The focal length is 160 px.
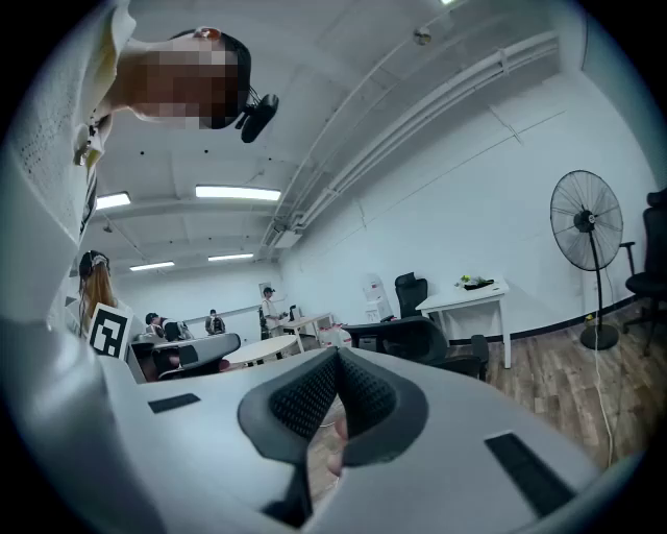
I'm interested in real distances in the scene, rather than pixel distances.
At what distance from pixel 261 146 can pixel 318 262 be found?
2.967 m

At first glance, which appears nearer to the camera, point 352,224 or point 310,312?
point 352,224

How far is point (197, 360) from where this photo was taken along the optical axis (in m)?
0.133

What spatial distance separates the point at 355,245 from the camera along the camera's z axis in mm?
3166

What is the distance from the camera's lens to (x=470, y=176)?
4.916ft

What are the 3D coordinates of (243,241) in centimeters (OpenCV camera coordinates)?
(-293.4, -81.2, 471.3)

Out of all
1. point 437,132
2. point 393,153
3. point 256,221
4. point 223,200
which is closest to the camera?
point 437,132

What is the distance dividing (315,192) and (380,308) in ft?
10.176

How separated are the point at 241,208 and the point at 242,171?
92.2 centimetres

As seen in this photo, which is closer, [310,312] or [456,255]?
[456,255]

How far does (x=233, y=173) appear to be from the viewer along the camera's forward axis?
2.642m

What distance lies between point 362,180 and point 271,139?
6.253 feet

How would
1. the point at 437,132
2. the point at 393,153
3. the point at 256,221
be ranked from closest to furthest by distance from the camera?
the point at 437,132 → the point at 393,153 → the point at 256,221

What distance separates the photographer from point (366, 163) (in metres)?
2.195

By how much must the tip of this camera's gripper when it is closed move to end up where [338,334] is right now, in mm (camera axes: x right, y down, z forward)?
(109, 1406, 3129)

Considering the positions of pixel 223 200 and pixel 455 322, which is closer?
pixel 455 322

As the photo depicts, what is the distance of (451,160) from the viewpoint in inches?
64.64

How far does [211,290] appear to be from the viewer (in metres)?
4.850

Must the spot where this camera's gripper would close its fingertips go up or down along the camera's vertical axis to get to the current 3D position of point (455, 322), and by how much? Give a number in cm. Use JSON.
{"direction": "down", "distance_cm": 73.2}

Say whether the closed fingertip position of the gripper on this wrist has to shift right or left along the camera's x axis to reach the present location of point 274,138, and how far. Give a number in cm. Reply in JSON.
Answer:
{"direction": "left", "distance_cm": 105.8}

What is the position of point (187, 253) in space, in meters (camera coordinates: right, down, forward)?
(-4.450, -0.377, 3.781)

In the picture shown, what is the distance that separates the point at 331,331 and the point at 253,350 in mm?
1862

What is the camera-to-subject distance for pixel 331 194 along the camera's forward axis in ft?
9.398

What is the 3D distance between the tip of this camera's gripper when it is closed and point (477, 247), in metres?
2.315

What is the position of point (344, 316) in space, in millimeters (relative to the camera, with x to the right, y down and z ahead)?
(253, 1158, 3543)

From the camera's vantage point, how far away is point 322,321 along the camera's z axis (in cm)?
419.4

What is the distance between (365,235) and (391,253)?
0.671 m
